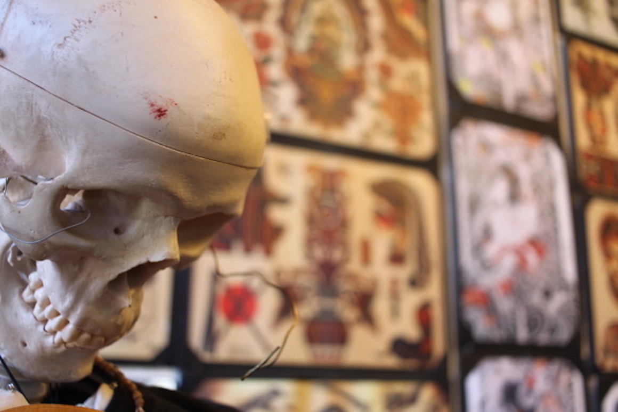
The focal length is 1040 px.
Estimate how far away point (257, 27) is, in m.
1.511
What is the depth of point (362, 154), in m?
1.607
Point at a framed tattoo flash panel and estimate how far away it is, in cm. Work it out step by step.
Position in the image: (328, 268)
Edges: (191, 306), (439, 236)
Size in pixels = √((439 − 191)² + (306 − 236)²) = 258 px
Actual size ≈ 38.0 cm
Depth = focal length × actual size ÷ size in pixels = 1040 × 38.0 ÷ 258 = 153.2 cm
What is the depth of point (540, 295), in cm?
175.7
